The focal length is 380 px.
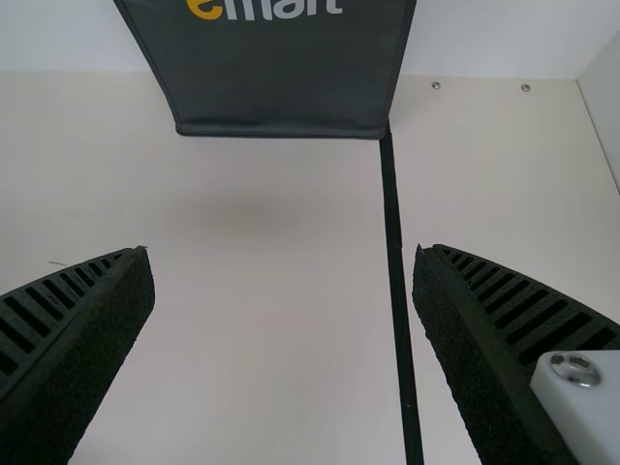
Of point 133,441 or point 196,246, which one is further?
point 196,246

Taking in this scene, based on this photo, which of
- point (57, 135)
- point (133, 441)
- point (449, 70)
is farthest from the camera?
point (449, 70)

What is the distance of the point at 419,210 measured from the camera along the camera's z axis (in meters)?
0.488

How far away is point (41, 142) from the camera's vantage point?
0.521 metres

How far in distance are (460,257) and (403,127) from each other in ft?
1.558

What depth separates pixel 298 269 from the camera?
0.451 metres

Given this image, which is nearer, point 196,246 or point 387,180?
point 196,246

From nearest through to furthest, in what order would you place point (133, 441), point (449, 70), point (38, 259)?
1. point (133, 441)
2. point (38, 259)
3. point (449, 70)

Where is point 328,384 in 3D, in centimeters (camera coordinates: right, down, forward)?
(1.9, 16.0, 39.9)

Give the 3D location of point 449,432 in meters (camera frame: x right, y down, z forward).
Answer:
(0.140, 0.202, 0.381)

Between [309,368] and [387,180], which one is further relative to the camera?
[387,180]

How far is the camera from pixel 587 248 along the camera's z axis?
469 millimetres

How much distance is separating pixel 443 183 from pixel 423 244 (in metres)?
0.095

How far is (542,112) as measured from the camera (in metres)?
0.559

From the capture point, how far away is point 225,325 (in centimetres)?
42.3

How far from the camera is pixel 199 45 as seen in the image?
403 millimetres

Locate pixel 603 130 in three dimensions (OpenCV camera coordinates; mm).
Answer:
(413, -144, 532)

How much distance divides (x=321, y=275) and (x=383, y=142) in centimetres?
21.4

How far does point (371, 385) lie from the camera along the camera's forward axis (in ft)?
1.310

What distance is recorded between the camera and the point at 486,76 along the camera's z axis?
0.583 meters

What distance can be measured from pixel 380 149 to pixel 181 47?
277 mm

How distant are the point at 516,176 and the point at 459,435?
33.5 centimetres

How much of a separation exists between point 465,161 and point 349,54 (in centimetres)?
22.3
